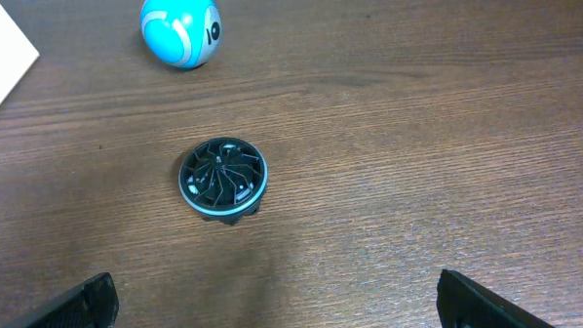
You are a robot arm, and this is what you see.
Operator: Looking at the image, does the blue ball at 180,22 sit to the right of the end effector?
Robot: Nope
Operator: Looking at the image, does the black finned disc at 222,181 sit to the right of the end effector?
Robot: Nope
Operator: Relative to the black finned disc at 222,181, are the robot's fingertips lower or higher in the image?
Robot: In the image, the robot's fingertips appear lower than the black finned disc at 222,181.
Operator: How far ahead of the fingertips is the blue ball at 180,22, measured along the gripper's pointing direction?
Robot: 170 mm or so.
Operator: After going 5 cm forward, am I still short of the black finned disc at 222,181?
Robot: Yep
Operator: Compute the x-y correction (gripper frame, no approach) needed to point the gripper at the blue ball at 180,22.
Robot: Shift 62 mm left and 76 mm up.
